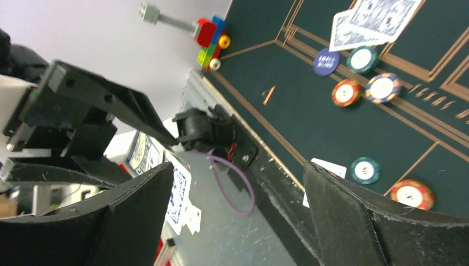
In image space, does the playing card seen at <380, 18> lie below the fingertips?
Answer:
no
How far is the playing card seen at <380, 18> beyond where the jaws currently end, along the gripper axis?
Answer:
28.7 cm
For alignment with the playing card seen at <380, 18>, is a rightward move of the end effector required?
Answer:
yes
